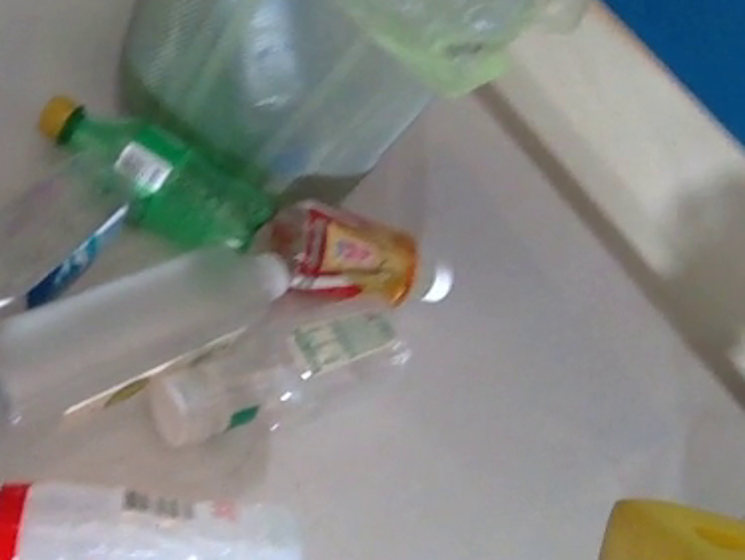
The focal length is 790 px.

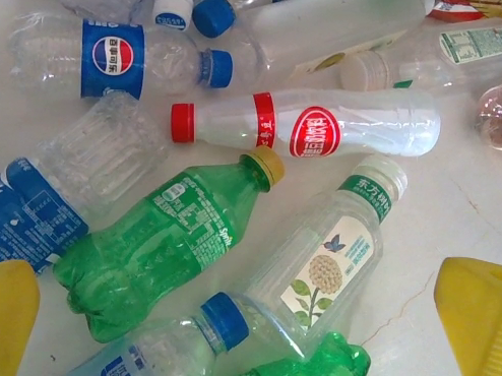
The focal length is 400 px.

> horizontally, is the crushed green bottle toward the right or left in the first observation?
left
